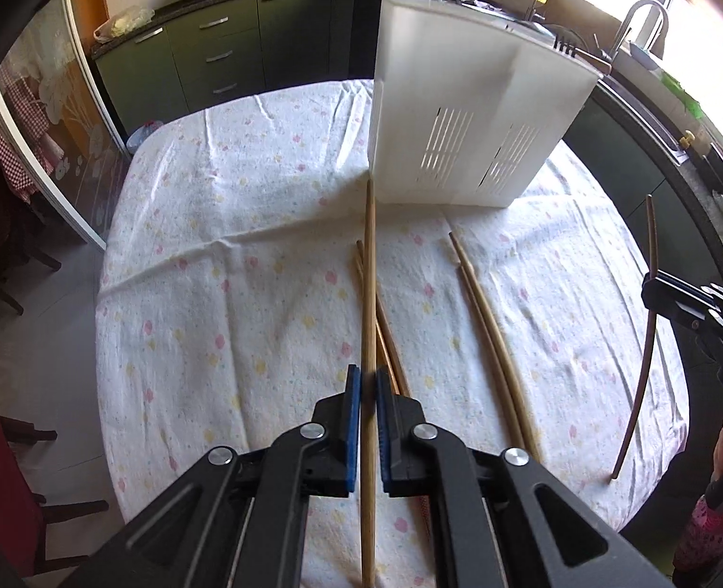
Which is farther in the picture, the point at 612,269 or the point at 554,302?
the point at 612,269

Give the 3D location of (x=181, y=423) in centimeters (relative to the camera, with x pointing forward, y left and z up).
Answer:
(15.1, 11.8, -8.3)

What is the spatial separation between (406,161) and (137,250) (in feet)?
0.761

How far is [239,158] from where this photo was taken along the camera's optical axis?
0.813ft

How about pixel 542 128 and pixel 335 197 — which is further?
pixel 335 197

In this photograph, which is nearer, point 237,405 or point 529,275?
point 237,405

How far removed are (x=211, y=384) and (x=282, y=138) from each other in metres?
0.238

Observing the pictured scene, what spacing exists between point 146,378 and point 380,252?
0.638ft

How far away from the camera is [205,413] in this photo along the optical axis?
0.156 meters

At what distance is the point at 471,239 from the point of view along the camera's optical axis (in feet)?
0.727

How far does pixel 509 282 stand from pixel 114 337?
0.316 meters

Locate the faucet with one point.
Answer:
[625,28]

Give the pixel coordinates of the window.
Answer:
[703, 38]

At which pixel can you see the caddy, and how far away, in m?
(464, 109), 0.145 m

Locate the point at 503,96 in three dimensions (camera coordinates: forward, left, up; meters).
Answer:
(0.131, -0.083, 0.119)

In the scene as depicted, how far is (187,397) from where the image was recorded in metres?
0.158

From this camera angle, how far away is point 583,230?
246 mm

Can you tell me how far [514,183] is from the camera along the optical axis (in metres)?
0.209

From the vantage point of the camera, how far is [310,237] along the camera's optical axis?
21.2 centimetres

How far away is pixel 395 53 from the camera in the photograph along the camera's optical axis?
0.113 m
